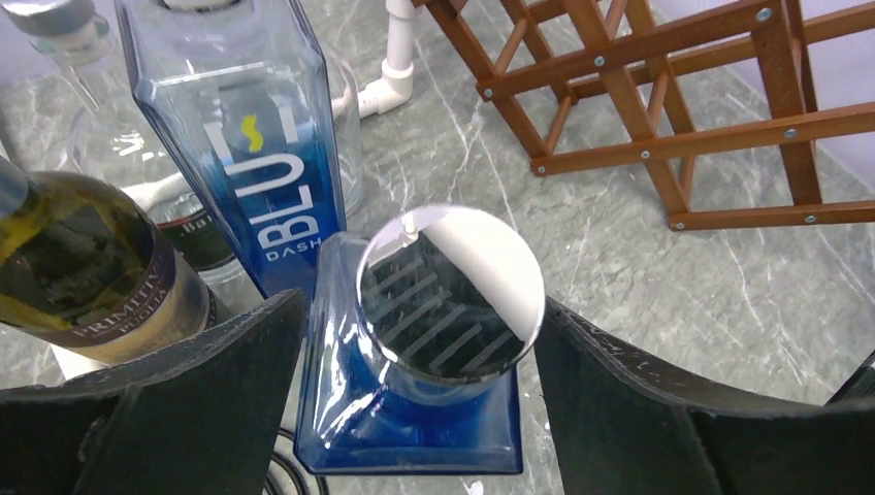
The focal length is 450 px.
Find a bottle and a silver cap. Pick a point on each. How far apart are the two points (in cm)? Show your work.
Bottle: pixel (104, 294), depth ≈ 20.2 cm
Silver cap: pixel (451, 294), depth ≈ 8.2 cm
Difference in the image plane ≈ 15.6 cm
Depth difference = 20.2 - 8.2 = 12.0 cm
Straight-line distance = sqrt(difference in the image plane^2 + depth difference^2) = sqrt(15.6^2 + 12.0^2) = 19.7 cm
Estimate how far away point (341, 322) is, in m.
0.114
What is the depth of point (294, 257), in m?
0.247
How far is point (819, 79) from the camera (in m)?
0.572
